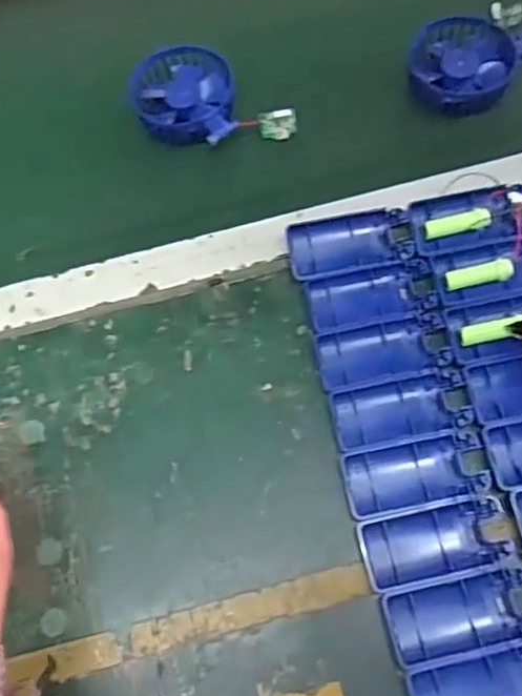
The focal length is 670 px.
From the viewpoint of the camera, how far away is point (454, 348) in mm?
478

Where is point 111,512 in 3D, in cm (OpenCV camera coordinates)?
(-10.4, 11.5, 46.4)

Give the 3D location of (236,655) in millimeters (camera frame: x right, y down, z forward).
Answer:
(-15, 196, 423)

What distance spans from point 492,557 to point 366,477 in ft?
0.31

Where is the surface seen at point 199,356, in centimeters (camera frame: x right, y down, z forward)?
(-4.6, 0.7, 49.9)

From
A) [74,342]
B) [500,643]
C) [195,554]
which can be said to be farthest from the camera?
[74,342]

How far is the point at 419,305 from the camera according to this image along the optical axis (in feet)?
1.63

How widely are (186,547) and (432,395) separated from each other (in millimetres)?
201

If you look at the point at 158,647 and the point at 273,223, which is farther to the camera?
the point at 273,223

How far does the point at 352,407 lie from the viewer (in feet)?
1.56

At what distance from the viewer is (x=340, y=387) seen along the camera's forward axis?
474mm

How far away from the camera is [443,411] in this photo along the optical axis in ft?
1.54

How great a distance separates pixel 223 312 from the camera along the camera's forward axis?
1.684 feet

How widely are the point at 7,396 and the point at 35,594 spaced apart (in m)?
0.14

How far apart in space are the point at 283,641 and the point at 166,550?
0.10 meters

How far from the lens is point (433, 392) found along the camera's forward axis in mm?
473

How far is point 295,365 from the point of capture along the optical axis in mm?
495

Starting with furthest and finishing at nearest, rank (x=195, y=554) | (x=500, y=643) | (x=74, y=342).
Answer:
(x=74, y=342), (x=195, y=554), (x=500, y=643)

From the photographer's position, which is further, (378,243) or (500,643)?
(378,243)

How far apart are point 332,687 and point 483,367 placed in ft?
0.77

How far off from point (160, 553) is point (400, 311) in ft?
0.81

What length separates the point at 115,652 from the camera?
43.0 centimetres

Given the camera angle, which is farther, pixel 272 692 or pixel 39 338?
pixel 39 338
